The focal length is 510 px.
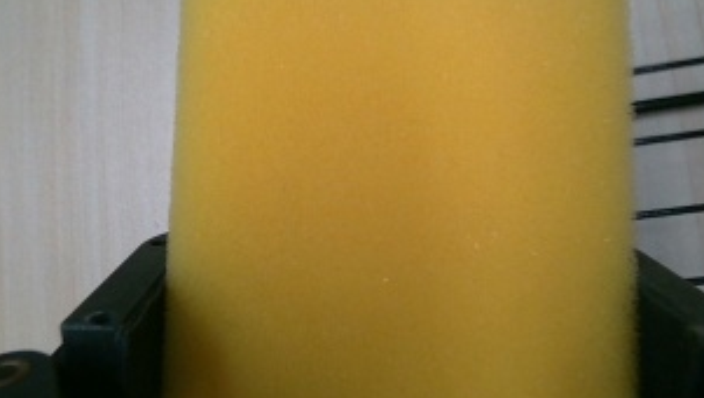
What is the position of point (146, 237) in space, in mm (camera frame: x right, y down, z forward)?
(-74, 14, 180)

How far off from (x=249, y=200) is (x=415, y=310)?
0.027 m

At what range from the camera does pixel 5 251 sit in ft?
0.613

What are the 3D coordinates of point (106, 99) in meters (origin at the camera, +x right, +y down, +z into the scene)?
(-0.093, -0.038, 0.190)

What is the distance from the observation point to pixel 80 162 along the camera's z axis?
0.617 feet

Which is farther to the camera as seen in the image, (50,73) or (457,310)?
(50,73)

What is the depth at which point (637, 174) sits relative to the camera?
6.29 inches

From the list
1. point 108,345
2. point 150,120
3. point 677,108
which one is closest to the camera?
point 108,345

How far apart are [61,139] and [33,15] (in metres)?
0.055

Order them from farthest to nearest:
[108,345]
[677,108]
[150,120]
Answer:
[150,120] → [677,108] → [108,345]

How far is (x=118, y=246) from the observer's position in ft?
0.592

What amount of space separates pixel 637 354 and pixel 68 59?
20.9cm

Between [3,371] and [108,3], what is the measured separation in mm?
173

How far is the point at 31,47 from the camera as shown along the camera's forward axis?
0.199m

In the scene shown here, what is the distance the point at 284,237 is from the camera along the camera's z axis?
6.8 cm

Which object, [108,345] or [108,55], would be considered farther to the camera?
[108,55]

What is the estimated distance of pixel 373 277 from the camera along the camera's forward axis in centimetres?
6.9

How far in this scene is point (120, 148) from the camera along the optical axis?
186 mm

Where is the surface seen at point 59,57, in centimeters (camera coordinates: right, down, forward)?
(-11.5, -5.6, 19.6)

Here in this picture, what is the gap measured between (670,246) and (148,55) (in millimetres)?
189

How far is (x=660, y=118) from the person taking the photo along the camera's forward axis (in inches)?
6.35
